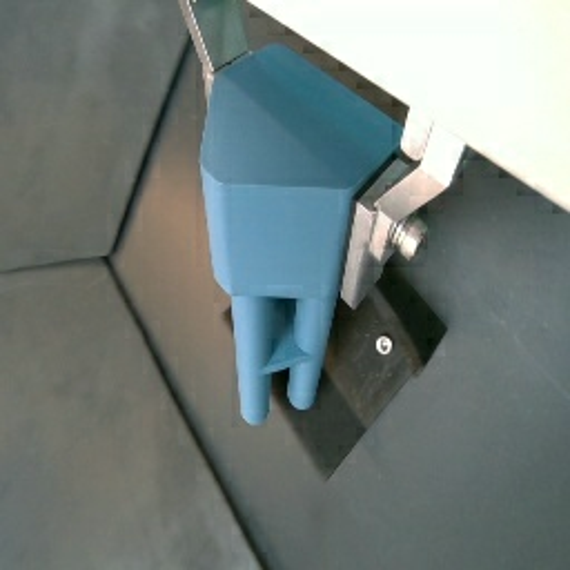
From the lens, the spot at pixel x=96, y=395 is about fourteen inches away.
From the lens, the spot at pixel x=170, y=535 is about twelve inches away.
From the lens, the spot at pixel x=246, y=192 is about five inches away.
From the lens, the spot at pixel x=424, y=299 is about nine inches away.
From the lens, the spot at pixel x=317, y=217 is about five inches away.
